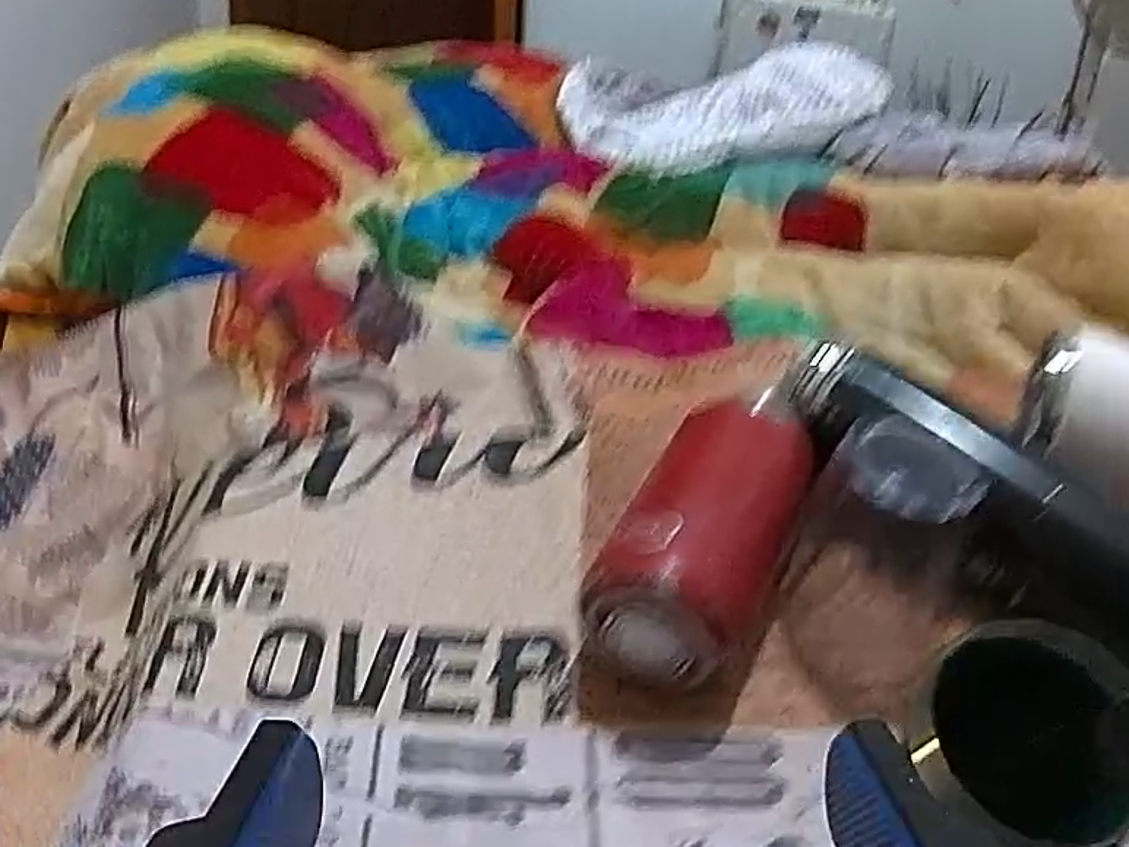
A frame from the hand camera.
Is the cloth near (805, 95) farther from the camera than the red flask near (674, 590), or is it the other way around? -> the cloth
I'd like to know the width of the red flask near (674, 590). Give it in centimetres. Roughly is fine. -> 6 cm
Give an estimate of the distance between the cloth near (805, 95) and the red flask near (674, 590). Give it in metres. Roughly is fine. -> 0.88 m
